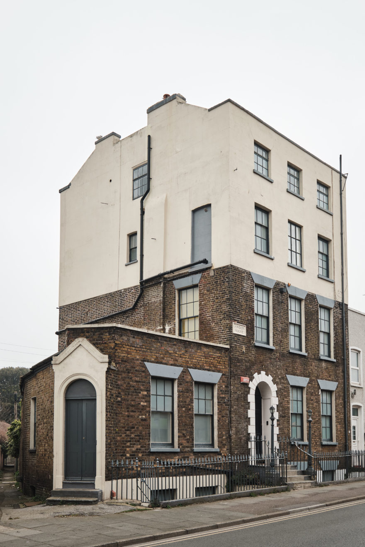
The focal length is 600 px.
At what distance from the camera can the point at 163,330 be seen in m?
22.9

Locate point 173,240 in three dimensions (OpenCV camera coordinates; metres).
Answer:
(-0.37, -1.30, 23.64)

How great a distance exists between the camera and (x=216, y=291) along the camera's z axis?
2150 centimetres

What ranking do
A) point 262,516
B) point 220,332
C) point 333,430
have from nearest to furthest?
point 262,516, point 220,332, point 333,430

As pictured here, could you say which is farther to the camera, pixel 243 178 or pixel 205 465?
pixel 243 178

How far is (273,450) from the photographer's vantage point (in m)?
20.6

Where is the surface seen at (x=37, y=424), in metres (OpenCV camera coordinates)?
(-4.85, 5.05, 20.03)

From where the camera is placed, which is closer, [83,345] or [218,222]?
[83,345]

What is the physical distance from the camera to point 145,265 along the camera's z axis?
80.1ft

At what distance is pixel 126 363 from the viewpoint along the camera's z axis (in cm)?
1709

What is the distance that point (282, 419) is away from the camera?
74.5ft

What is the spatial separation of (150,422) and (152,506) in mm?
3121

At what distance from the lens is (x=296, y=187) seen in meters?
25.9

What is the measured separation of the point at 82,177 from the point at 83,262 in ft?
14.1

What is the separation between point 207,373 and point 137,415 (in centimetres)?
345

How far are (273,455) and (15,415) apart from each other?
5251 cm

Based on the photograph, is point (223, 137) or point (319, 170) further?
point (319, 170)

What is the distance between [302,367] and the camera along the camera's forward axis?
24.3m

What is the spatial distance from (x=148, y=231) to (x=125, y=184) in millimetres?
3029

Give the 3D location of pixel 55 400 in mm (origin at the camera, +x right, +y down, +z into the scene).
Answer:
(-3578, 3590, 16922)

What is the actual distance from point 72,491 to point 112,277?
38.2ft

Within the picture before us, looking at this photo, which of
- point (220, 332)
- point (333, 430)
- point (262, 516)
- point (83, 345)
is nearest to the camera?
point (262, 516)

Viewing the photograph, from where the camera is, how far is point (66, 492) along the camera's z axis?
1582 cm
